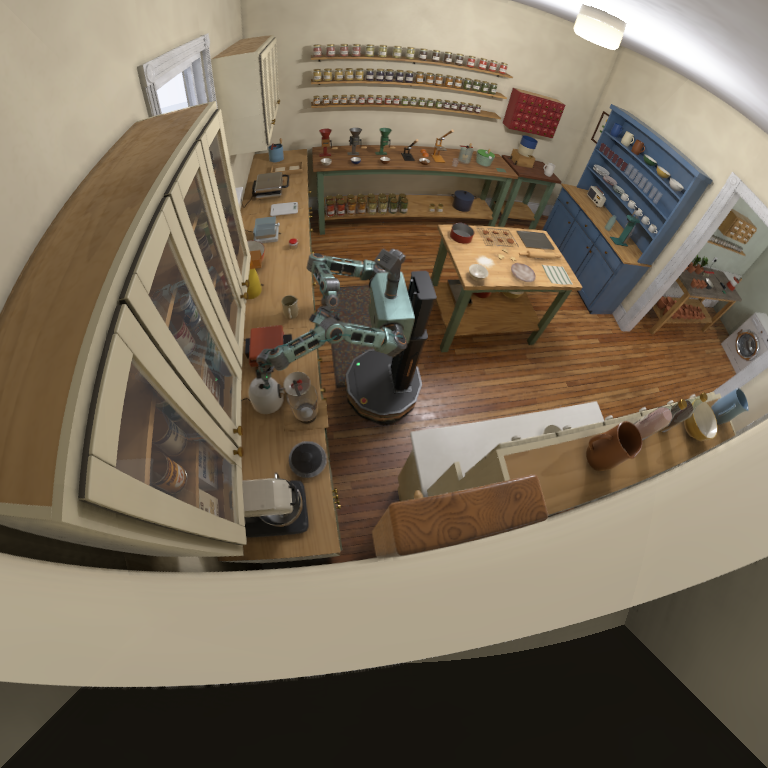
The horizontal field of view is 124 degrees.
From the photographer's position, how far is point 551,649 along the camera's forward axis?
12.0 centimetres

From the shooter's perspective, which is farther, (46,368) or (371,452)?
(371,452)

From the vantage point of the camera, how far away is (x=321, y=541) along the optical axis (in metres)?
1.47

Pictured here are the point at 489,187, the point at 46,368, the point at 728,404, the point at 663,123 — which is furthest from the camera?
the point at 489,187

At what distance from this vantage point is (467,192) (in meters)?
3.77

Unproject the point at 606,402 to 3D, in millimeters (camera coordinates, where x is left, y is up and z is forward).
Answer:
(-2168, -180, 2999)

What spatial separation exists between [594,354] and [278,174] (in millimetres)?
3528

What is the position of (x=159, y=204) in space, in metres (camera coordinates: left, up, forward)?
(0.443, 0.354, 0.542)

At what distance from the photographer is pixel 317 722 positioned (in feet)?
0.29

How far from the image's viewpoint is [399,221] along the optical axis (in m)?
3.96

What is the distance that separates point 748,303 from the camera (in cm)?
341.1

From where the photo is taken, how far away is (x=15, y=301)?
1.252 ft

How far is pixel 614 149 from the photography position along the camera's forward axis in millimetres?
2845

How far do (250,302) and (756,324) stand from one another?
6180 millimetres

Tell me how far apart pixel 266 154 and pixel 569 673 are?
411.1 centimetres

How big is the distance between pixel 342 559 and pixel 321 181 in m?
3.35

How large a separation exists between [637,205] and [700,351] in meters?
2.37

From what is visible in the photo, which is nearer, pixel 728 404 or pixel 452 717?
pixel 452 717

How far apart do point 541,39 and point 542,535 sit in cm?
444.3

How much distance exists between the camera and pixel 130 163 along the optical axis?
60.0cm

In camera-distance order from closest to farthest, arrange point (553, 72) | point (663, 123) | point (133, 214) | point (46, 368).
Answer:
point (46, 368)
point (133, 214)
point (663, 123)
point (553, 72)

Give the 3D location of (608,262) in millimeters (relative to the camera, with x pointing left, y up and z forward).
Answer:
(-2309, 1250, 3009)

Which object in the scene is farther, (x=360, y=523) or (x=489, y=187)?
(x=489, y=187)
